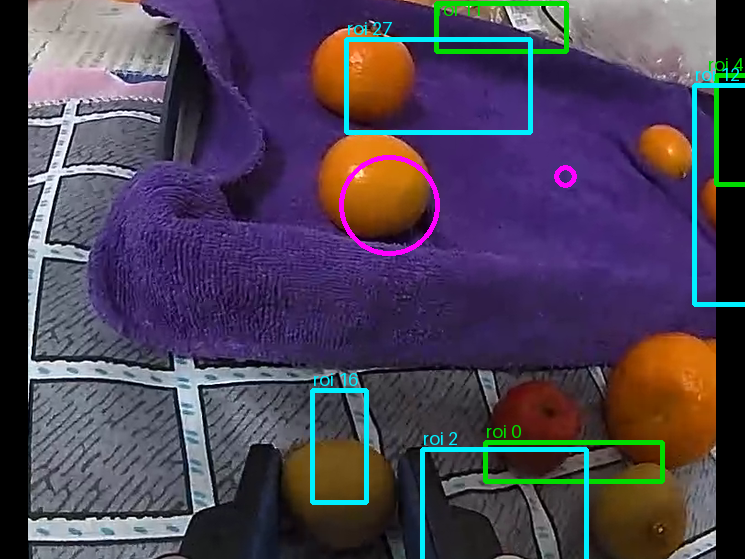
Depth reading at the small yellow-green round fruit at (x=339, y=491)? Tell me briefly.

10.5 cm, roughly.

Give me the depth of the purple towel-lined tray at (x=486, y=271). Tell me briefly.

About 13.7 cm.

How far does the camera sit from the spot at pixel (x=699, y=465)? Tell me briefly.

The spot at pixel (x=699, y=465) sits about 15.9 cm away.

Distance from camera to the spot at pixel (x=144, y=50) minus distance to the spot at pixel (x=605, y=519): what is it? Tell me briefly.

12.3 cm behind.

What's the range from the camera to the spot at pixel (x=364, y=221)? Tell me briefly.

It's 16.7 cm away.

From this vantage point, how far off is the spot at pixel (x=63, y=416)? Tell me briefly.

The depth is 11.2 cm.

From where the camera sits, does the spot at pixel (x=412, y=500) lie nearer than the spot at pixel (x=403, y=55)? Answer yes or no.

yes

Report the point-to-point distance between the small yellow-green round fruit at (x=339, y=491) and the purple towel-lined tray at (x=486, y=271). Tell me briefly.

Straight line: 6.4 cm.

